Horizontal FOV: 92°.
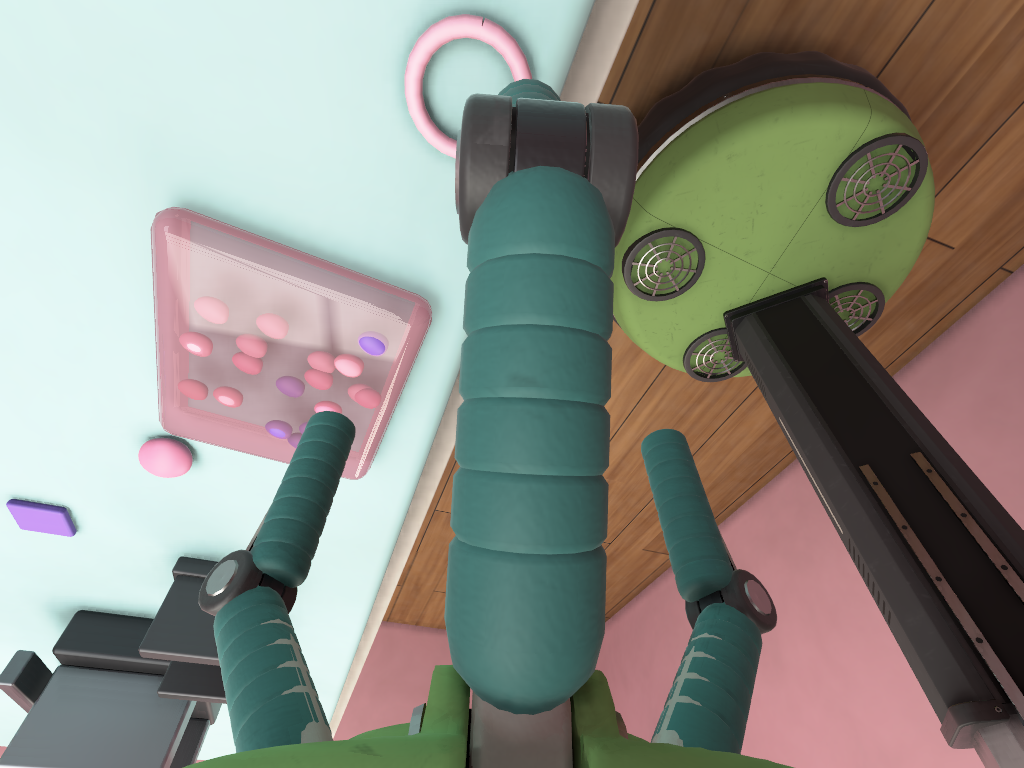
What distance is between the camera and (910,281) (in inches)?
44.54

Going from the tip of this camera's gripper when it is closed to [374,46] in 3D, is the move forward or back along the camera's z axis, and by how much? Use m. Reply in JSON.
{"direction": "forward", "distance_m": 0.082}

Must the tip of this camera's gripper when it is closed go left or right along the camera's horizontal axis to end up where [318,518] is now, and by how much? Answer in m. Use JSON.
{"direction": "left", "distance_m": 0.046}

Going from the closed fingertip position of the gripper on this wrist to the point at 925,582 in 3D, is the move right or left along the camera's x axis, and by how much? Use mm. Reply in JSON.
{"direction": "right", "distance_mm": 434}

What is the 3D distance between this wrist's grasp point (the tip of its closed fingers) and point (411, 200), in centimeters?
16.4

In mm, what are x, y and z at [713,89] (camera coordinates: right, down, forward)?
(311, -455, 758)

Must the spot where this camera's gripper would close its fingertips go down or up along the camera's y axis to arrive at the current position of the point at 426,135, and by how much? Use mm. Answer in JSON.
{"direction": "up", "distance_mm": 109}

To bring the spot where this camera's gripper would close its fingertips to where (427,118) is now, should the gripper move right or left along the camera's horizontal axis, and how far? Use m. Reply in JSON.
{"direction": "left", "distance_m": 0.037}

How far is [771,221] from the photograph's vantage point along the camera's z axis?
785mm

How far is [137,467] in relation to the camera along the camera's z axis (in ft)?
1.346

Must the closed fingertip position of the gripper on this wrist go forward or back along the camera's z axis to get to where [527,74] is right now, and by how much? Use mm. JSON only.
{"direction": "forward", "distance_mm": 83}

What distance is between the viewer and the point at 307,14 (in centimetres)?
20.5

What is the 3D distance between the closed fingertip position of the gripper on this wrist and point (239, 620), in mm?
83

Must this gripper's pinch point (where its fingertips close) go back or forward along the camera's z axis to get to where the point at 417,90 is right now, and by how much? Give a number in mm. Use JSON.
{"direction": "forward", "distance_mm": 87}

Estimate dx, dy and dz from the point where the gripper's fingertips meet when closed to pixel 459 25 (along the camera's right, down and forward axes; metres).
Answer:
(-0.020, -0.140, 0.070)

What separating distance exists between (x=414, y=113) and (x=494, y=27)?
0.049m

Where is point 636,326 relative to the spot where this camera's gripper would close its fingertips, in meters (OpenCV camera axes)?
(0.237, -0.102, 0.799)

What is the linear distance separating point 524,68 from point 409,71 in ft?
0.163

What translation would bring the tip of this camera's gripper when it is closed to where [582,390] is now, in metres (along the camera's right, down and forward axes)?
(0.007, 0.007, -0.091)
